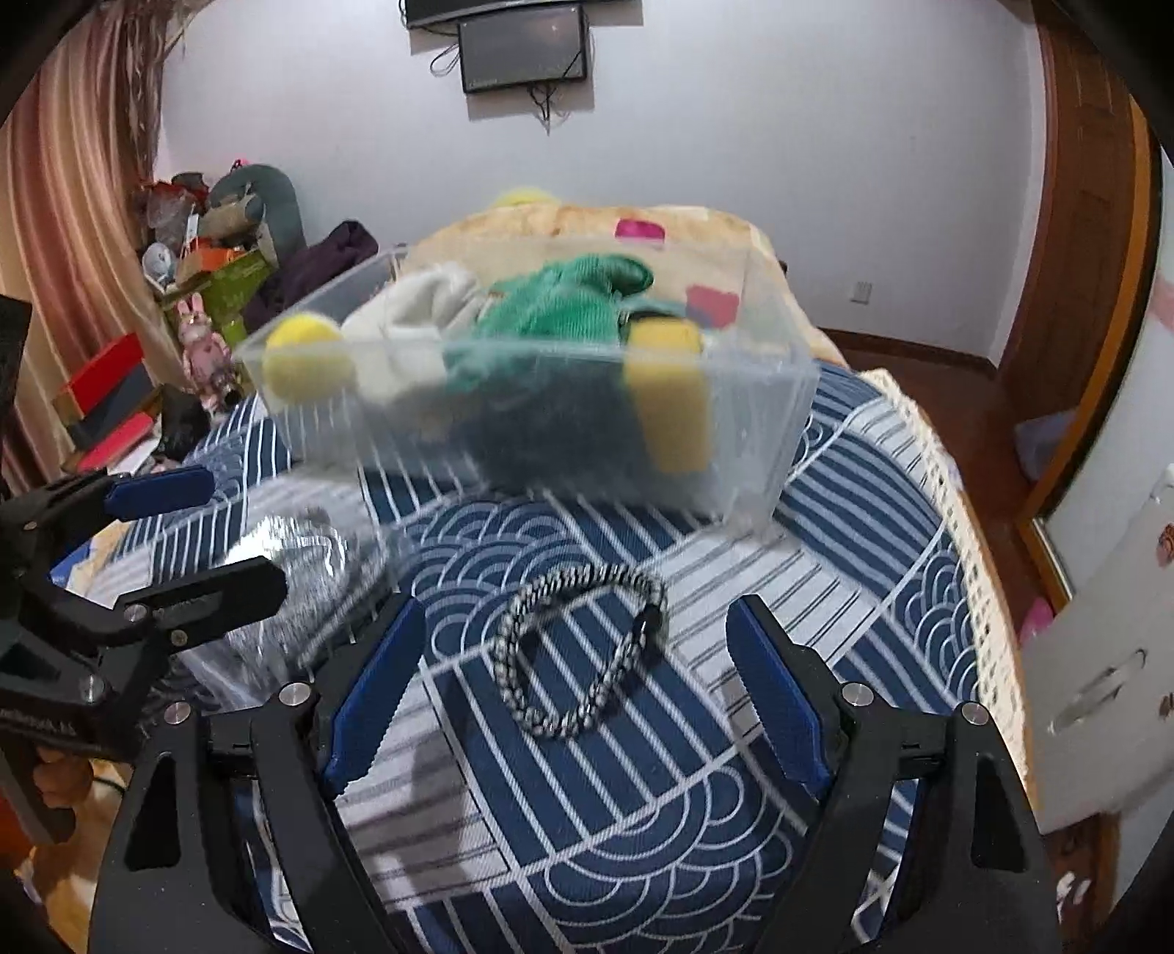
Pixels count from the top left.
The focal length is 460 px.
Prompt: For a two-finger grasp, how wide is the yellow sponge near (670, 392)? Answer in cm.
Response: 2.5 cm

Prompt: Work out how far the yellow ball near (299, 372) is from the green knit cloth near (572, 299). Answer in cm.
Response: 12.0 cm

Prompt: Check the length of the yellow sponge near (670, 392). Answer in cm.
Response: 5.7 cm

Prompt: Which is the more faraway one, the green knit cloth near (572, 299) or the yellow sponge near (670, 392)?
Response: the green knit cloth

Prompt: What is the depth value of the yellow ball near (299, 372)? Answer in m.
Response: 0.167 m

